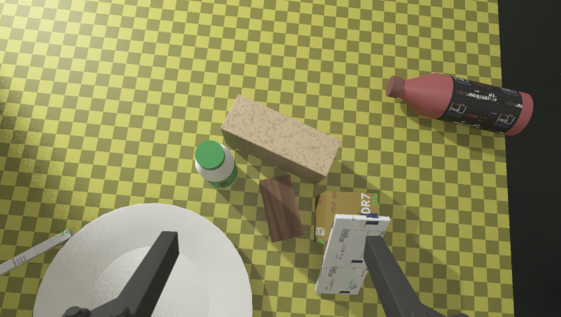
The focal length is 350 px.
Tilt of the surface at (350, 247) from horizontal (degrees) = 52 deg
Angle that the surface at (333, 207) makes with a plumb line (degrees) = 90 deg
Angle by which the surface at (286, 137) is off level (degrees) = 0 deg
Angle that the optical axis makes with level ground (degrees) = 78 deg
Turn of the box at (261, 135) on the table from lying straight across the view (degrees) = 24 deg
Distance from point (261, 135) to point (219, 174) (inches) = 3 inches
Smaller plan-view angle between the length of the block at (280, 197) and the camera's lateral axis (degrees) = 77 deg
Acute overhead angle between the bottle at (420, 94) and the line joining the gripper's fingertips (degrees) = 11 deg
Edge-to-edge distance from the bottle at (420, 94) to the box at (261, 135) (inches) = 4 inches
